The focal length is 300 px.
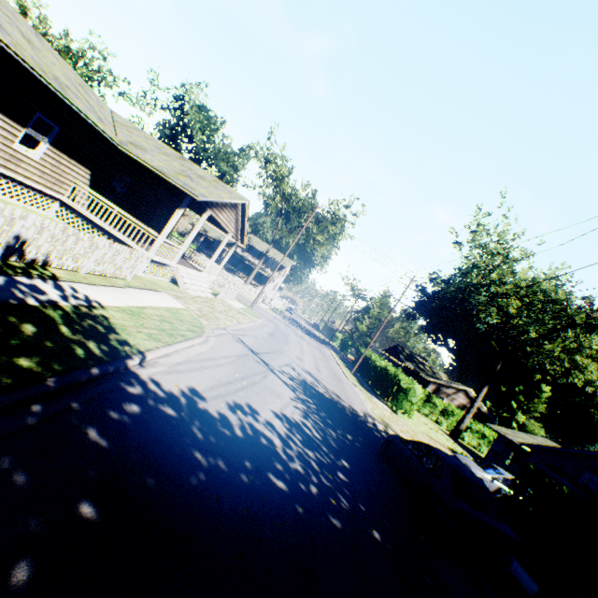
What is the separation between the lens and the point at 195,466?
457 cm

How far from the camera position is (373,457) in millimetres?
10234

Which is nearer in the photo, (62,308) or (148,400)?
(148,400)

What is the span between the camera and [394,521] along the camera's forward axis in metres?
6.87

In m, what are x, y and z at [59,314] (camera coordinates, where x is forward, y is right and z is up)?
(6.04, -4.84, -0.31)

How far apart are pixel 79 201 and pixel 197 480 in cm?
1594

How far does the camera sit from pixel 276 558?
3908mm

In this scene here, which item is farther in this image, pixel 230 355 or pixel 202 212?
pixel 202 212

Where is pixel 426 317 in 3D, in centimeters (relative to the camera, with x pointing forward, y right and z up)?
(7600, 3242, -463)

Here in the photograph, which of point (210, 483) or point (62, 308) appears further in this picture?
point (62, 308)

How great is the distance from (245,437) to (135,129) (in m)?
19.7

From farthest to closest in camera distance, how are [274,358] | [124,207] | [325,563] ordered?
[124,207]
[274,358]
[325,563]

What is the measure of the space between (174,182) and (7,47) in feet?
19.4

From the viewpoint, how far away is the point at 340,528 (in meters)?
5.36

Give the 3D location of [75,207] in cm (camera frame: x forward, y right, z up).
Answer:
(1373, -1028, 418)

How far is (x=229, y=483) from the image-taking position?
4.67 m

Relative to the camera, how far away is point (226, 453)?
5344 millimetres

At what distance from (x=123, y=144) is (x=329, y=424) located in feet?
49.5

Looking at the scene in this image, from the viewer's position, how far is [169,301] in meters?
12.5

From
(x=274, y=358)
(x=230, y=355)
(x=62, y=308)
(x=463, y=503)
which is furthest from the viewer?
(x=274, y=358)

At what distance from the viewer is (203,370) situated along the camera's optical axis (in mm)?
8203

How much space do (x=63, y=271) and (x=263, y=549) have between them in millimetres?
8859

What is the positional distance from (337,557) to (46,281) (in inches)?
326
